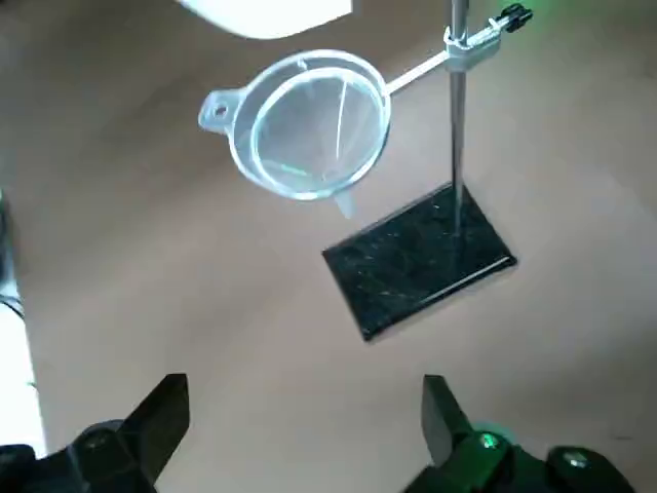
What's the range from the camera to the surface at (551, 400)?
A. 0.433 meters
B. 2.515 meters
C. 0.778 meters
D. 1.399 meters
A

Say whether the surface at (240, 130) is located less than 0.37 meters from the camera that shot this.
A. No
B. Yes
B

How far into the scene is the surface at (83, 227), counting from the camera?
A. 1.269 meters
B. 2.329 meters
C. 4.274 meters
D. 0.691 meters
D

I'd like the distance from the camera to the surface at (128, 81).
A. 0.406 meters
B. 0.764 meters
B

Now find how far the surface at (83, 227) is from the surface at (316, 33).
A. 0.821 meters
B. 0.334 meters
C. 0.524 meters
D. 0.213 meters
C

